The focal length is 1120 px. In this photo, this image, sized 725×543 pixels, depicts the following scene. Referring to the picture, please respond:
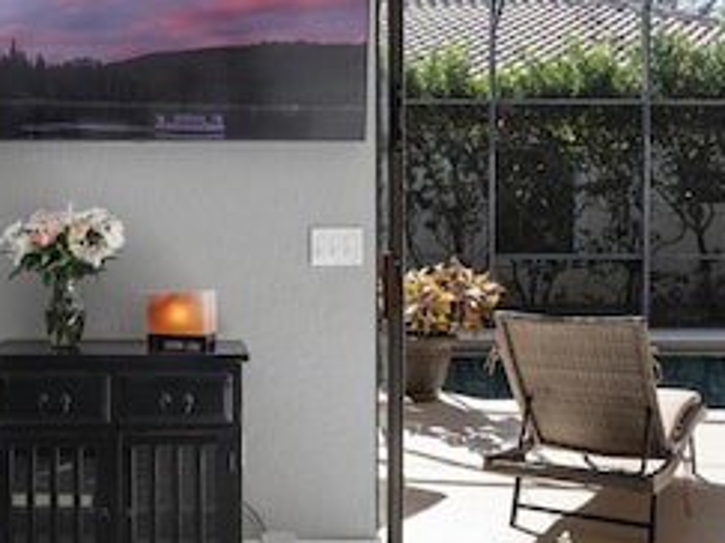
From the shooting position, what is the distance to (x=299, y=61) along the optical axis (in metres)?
3.60

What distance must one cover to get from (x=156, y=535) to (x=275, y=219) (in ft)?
3.65

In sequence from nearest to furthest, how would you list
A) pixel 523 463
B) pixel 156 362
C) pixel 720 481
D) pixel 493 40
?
pixel 156 362 → pixel 523 463 → pixel 720 481 → pixel 493 40

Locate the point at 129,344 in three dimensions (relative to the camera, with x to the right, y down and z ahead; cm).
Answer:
(-73, 23, 346)

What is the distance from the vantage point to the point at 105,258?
344 cm

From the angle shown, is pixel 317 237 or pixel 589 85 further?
pixel 589 85

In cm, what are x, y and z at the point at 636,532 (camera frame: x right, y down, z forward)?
(104, 101, 455)

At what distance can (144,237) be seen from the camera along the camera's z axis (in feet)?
12.0

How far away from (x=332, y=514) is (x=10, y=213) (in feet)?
4.82

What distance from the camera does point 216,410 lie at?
3.27m

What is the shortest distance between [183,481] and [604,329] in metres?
1.87

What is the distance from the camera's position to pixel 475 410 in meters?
6.95

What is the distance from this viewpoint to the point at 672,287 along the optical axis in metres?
10.6

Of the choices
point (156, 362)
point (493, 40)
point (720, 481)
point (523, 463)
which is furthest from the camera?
point (493, 40)

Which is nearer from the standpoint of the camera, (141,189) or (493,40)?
(141,189)

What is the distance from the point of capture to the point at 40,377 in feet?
10.4

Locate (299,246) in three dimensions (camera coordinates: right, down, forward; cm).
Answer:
(-22, -9, 374)

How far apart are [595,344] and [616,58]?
6529mm

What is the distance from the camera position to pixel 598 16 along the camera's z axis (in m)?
10.5

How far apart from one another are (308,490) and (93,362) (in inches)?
37.3

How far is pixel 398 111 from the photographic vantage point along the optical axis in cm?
394

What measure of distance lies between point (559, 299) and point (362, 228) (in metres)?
6.91

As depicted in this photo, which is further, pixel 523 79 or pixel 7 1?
pixel 523 79
